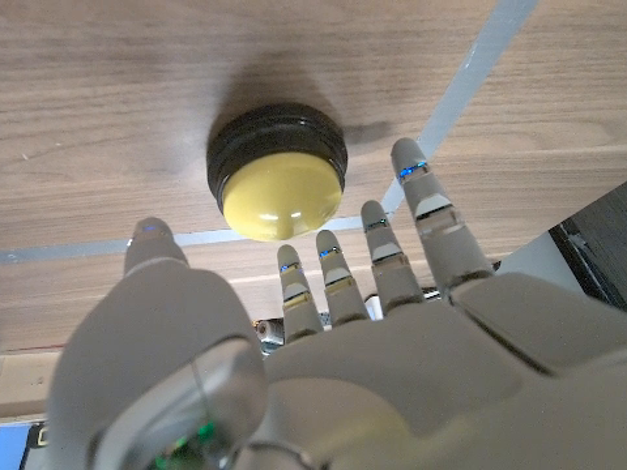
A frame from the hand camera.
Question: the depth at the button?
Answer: Somewhere near 14.9 centimeters.

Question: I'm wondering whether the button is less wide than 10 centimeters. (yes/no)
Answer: Yes

